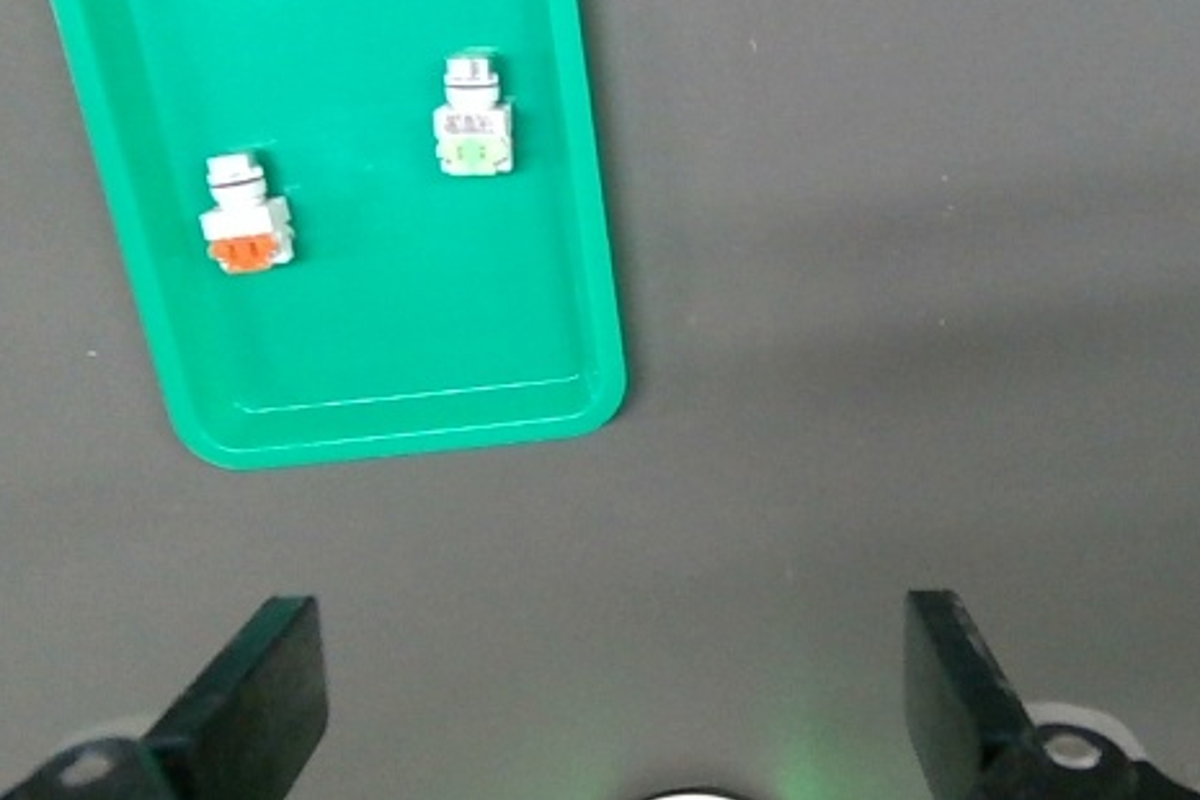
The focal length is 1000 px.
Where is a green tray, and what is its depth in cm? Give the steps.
Position in the image: (269, 1)
Endpoints: (101, 179), (590, 116)
Size in the image = √((590 - 101)² + (179 - 116)²) = 493 px
Actual size ≈ 26.1 cm
Distance = focal length · actual size / size in the image = 1000 · 26.1 / 493 = 52.9 cm
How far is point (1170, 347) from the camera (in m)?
0.600
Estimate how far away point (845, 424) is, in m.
0.611
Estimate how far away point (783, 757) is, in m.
0.688
